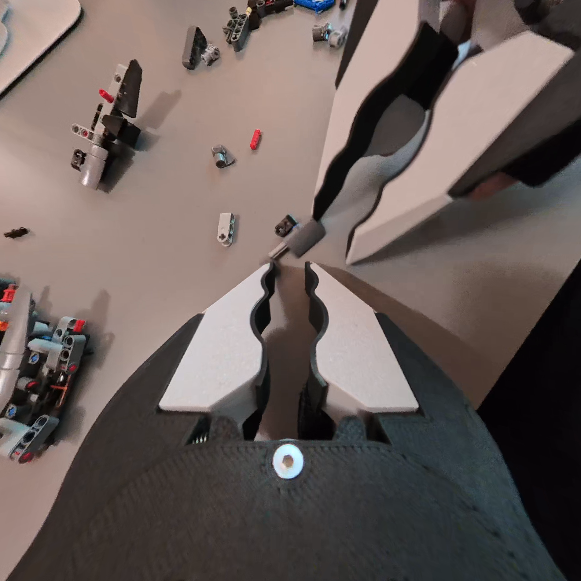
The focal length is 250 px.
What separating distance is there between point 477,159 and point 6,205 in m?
0.34

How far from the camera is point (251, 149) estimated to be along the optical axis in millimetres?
187

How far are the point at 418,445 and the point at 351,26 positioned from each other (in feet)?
0.51

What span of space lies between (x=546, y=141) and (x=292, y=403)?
0.477 feet

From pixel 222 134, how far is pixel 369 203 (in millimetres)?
129

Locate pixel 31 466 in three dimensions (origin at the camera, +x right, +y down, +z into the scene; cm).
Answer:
(-16.4, 11.1, 15.5)

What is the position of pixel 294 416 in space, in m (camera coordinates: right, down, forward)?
(0.002, 0.070, 0.138)

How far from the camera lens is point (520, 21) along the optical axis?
0.255 feet

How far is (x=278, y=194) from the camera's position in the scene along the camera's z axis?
174 millimetres

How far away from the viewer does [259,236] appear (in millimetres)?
168

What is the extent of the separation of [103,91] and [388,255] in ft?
0.78

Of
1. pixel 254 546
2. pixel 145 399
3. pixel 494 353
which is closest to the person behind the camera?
pixel 254 546

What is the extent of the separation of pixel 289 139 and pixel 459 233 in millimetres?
133

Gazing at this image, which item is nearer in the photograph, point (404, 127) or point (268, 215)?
point (404, 127)

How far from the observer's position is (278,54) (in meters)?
0.20

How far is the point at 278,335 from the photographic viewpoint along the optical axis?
15.0 centimetres

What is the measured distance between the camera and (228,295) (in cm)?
10.4

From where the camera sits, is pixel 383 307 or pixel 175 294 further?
pixel 175 294

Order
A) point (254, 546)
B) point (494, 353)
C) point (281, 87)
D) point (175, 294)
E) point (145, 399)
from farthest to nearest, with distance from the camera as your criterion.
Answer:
1. point (281, 87)
2. point (175, 294)
3. point (494, 353)
4. point (145, 399)
5. point (254, 546)

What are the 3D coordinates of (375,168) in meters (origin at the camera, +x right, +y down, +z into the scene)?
(0.057, -0.082, 0.166)

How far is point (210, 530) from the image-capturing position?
41 mm

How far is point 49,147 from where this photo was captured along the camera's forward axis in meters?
0.22

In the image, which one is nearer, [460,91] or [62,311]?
[460,91]
